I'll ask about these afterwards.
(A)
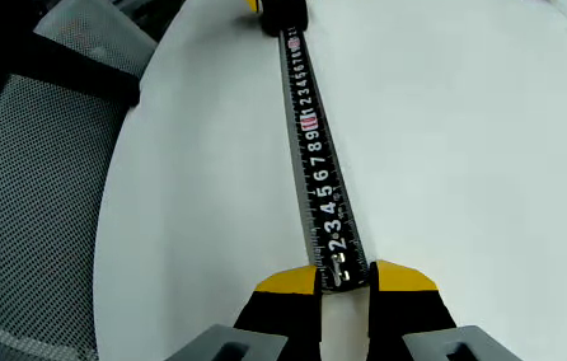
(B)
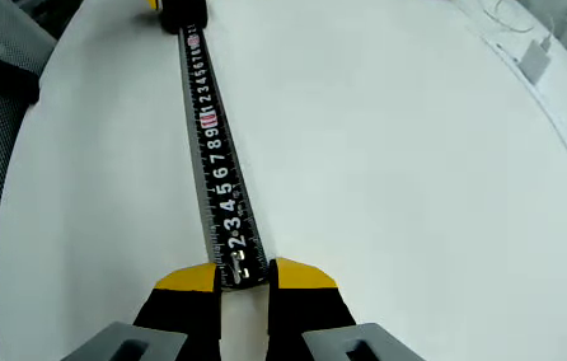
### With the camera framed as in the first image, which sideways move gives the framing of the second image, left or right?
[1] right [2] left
[1]

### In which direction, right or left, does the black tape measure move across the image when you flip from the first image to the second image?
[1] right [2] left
[2]

